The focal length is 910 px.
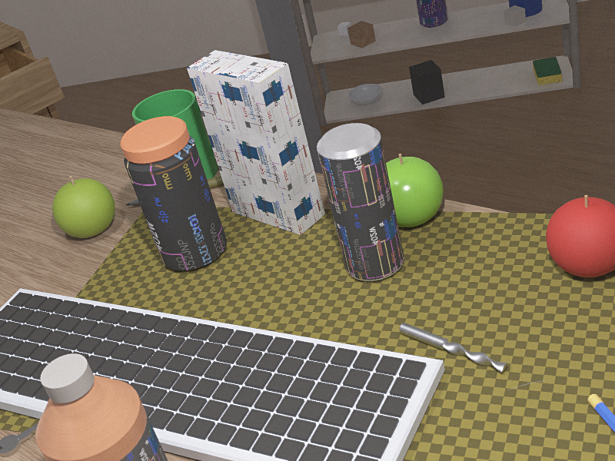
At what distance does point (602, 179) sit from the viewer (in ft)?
7.007

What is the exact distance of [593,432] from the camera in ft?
2.018

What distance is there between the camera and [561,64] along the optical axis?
2618mm

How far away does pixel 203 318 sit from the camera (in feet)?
2.647

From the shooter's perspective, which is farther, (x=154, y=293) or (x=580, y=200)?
(x=154, y=293)

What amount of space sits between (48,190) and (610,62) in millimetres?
1959

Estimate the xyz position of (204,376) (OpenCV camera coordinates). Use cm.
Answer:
(-8.2, 11.6, 72.3)

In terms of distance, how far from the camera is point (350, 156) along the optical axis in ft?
2.366

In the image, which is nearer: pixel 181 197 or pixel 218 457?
pixel 218 457

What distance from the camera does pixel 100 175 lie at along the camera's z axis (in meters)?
1.069

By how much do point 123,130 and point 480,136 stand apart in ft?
3.809

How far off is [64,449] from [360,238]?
311mm

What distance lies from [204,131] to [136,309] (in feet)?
0.822

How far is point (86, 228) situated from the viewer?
0.932 m

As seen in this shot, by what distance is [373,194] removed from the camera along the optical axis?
0.744 metres

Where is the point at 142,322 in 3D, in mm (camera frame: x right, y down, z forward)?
(-144, 80, 793)

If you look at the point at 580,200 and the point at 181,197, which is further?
the point at 181,197
